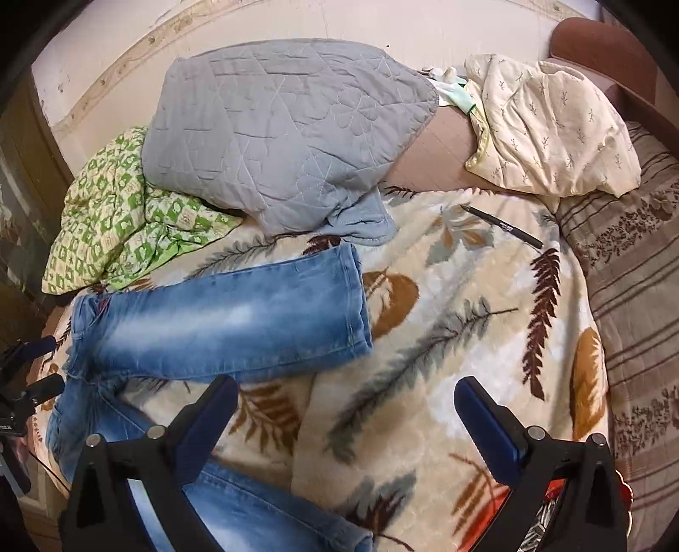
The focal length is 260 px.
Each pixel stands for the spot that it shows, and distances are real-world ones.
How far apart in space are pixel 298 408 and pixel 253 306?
0.480 feet

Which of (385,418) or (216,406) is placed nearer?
(216,406)

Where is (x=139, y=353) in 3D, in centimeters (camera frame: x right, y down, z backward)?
(-28.3, 7.4, -27.7)

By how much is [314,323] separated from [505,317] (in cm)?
23.2

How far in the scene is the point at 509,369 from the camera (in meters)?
0.245

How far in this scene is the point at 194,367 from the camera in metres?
0.273

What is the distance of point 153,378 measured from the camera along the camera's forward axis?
0.294m

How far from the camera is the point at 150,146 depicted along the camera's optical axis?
1.273 ft

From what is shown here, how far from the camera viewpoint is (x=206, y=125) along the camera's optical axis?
0.335 metres

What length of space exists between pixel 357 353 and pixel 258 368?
0.359ft

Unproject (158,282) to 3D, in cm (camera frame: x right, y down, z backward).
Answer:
(-35.3, -3.4, -40.7)

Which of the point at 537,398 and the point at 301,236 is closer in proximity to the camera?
the point at 537,398

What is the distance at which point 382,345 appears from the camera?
0.286 metres

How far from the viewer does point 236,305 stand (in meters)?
0.332

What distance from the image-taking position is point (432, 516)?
17.3cm

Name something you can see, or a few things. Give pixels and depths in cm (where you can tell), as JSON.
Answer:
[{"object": "blanket", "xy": [446, 340], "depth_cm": 25.8}, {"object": "striped cushion", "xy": [637, 297]}, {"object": "jeans", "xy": [229, 323], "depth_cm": 31.4}, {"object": "black pen", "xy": [503, 225], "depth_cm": 36.3}]

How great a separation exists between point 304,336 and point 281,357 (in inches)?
1.38

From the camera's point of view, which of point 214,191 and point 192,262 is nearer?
point 214,191
